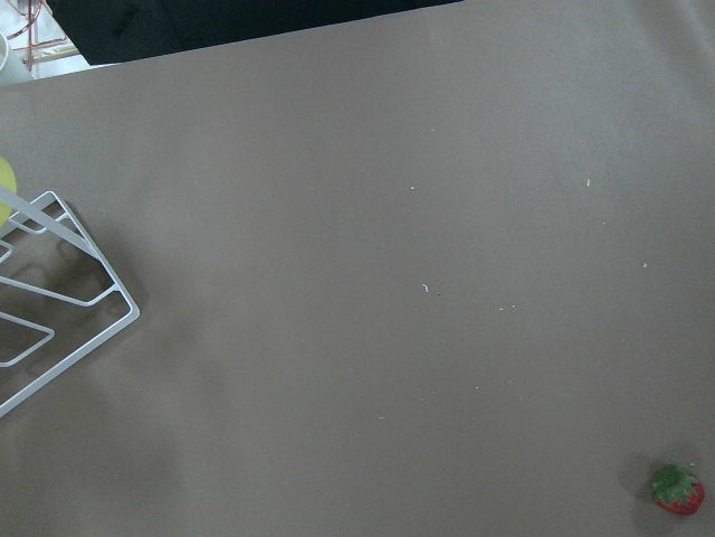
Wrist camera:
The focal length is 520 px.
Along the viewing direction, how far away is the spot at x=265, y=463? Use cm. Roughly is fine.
Around 37 centimetres.

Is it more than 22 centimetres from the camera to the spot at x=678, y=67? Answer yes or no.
yes

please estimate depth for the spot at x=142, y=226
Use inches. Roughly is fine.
Looks like 17 inches.

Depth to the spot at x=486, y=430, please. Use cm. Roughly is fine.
Maybe 38 centimetres.

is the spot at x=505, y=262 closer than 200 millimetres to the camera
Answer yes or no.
no

